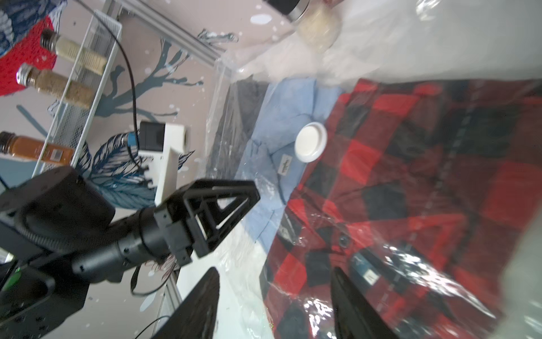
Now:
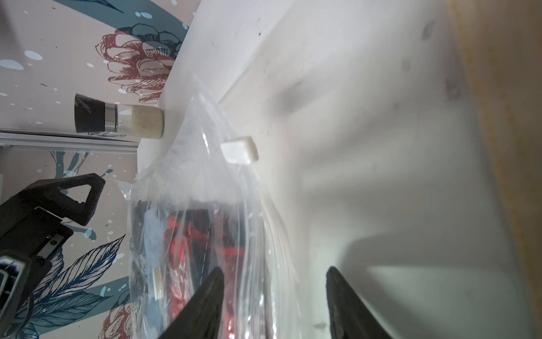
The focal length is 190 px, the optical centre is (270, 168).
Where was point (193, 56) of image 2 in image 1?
out of view
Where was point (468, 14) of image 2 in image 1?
out of view
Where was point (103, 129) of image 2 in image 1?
[289, 13]
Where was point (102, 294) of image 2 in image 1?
hidden
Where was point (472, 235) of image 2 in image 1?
out of view
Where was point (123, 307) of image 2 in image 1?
hidden
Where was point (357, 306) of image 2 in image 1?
on the gripper
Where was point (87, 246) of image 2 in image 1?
hidden
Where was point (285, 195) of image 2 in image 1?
out of view
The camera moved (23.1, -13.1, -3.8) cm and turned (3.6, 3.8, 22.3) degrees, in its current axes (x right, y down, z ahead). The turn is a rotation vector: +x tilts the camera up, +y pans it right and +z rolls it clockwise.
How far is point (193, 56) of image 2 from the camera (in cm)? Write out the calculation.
Match in image 1: out of view, so can't triangulate
Depth ≈ 27.0 cm
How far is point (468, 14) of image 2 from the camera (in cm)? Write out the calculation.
Match in image 1: out of view, so can't triangulate
Depth ≈ 6.5 cm
